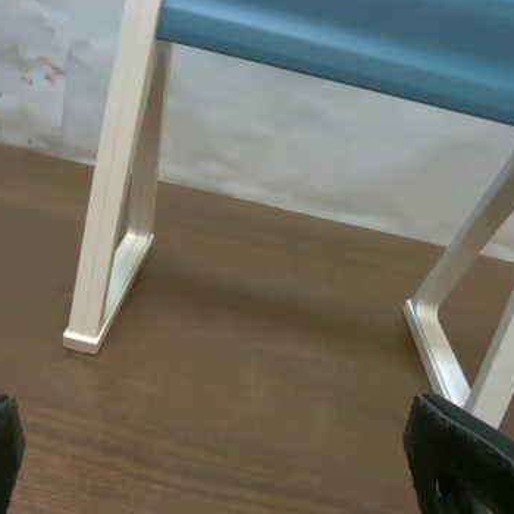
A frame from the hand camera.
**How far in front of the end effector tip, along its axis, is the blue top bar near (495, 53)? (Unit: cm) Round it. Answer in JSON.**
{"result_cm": 22}

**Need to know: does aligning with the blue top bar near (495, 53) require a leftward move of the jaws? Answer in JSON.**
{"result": false}

